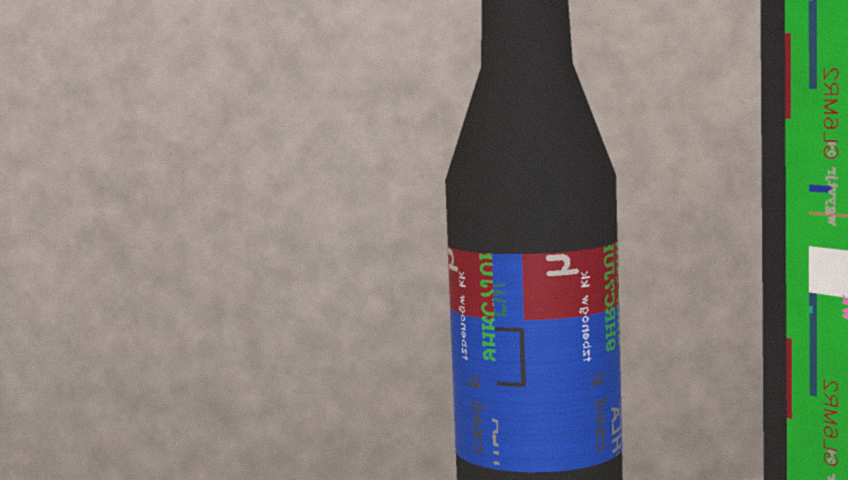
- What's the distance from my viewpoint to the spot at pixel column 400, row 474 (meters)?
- 2.85 metres
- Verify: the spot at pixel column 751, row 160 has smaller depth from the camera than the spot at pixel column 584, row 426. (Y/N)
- N
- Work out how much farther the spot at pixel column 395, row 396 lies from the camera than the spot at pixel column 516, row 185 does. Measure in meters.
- 2.39 metres
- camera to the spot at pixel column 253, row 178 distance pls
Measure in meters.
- 2.82 metres
